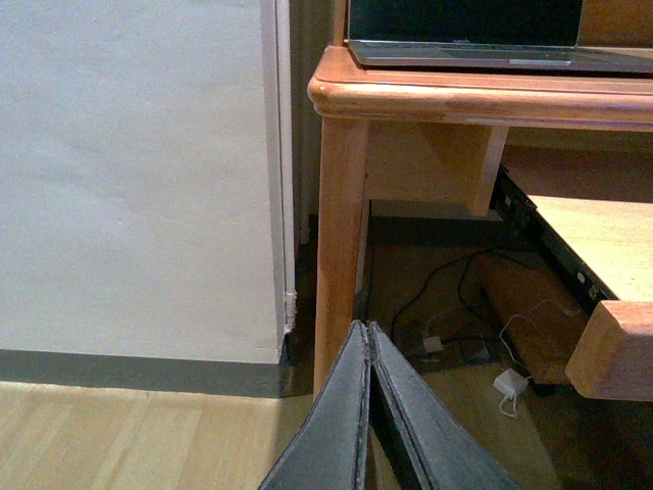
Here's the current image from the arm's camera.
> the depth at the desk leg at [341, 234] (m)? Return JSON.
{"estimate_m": 0.378}
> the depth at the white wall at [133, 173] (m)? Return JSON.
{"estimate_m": 0.678}
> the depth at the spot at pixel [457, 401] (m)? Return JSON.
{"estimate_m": 0.980}
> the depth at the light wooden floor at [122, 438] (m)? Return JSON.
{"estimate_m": 0.882}
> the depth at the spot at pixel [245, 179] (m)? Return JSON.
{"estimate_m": 0.681}
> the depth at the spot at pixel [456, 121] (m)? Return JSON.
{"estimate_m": 0.306}
